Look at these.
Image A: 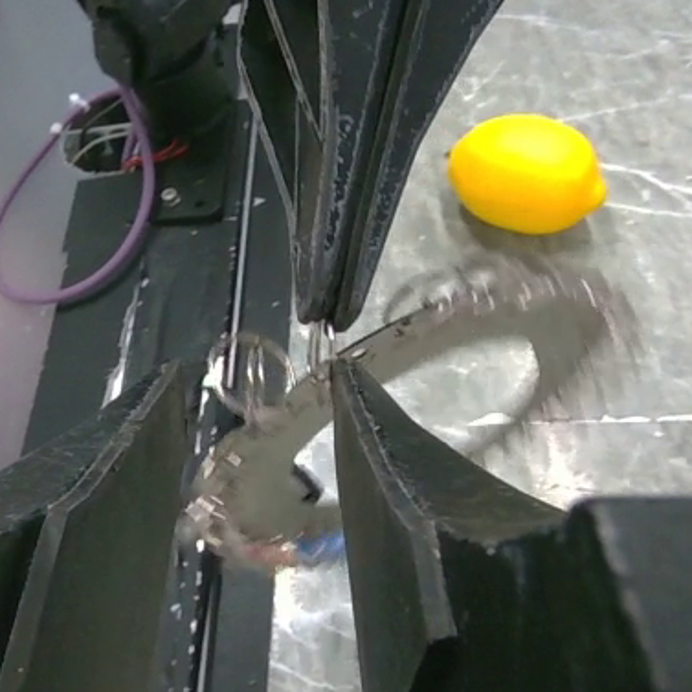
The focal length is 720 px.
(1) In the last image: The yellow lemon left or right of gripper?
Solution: right
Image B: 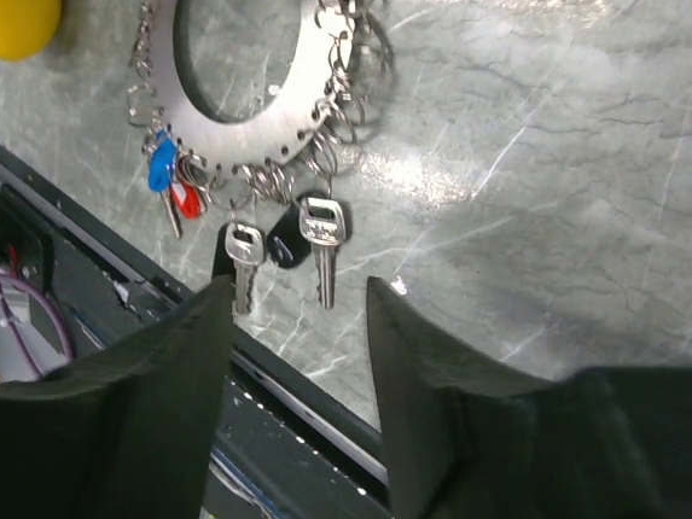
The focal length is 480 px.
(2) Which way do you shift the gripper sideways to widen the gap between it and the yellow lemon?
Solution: right
